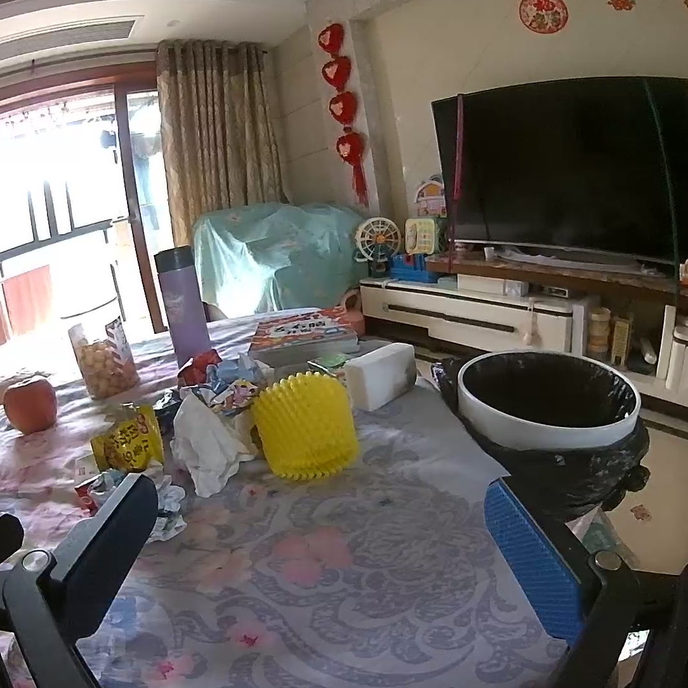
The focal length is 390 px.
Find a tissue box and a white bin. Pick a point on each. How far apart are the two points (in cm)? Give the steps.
Tissue box: at (381, 376), depth ≈ 38.9 cm
White bin: at (549, 398), depth ≈ 41.6 cm
Offset across the image ≈ 22.0 cm
Depth offset = 41.6 − 38.9 = 2.7 cm
Straight-line distance = √(offset across the image² + depth offset²) = √(22.0² + 2.7²) = 22.2 cm
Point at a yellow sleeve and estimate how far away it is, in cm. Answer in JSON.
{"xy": [305, 427], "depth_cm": 30.7}
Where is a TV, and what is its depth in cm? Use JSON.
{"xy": [572, 170], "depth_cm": 111.1}
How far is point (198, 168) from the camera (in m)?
2.279
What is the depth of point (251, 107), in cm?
234.6
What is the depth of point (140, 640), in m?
0.174
